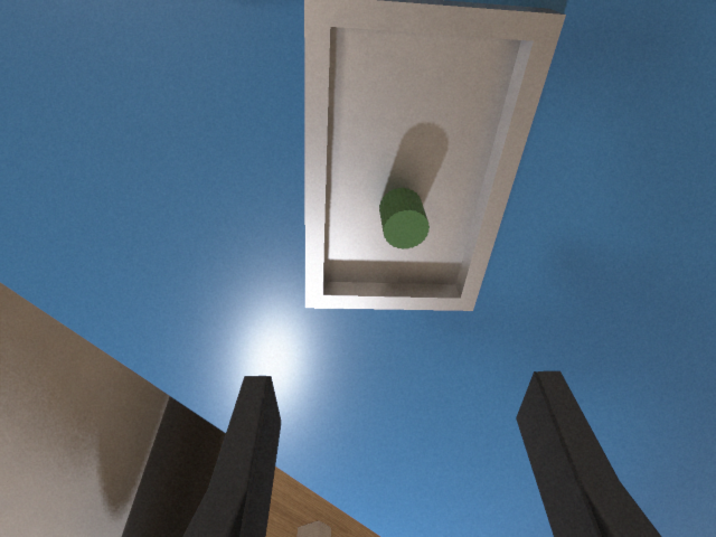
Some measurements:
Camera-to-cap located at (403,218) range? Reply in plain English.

The cap located at (403,218) lies at roughly 16.3 centimeters from the camera.

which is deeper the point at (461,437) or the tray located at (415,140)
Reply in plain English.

Measured from the camera, the farther of the point at (461,437) and the tray located at (415,140) is the point at (461,437).

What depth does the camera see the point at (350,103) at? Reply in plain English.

Looking through the camera, the point at (350,103) is about 15.4 centimeters away.

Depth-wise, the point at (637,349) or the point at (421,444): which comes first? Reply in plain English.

Looking at the point at (637,349) and the point at (421,444), what sits nearer the lens is the point at (637,349).

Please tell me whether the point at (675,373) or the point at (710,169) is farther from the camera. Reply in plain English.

Of the point at (675,373) and the point at (710,169), the one farther from the camera is the point at (675,373).

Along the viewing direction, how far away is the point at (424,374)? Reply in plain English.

The camera sees the point at (424,374) at a depth of 25.2 centimeters.

